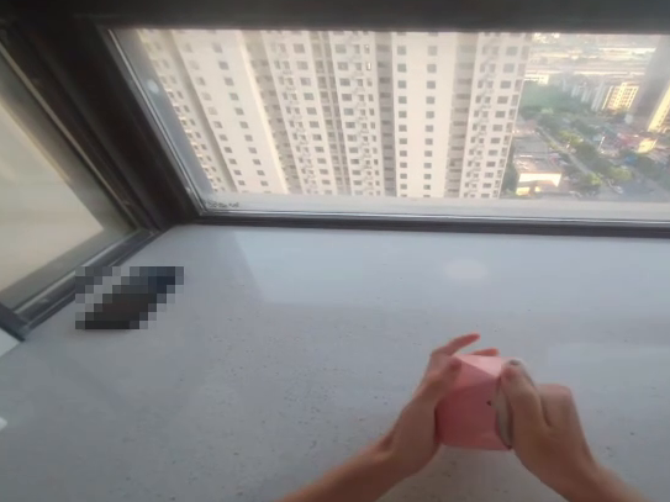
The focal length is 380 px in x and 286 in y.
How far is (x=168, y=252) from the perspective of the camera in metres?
0.79

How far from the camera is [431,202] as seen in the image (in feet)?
2.67

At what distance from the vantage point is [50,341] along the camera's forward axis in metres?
0.61

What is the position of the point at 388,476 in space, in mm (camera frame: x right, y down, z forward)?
(42, 242, 279)

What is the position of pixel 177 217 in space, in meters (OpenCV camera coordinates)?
(-0.308, -0.083, 0.890)

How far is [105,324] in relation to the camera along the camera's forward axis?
623mm

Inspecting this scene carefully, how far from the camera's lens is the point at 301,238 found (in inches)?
31.65

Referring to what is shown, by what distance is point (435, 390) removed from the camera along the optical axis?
279 mm

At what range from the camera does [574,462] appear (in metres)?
0.23

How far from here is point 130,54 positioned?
72.4 centimetres

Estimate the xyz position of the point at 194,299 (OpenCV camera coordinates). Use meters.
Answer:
(-0.212, 0.105, 0.654)

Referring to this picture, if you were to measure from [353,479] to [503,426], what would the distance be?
130mm

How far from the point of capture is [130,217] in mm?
862
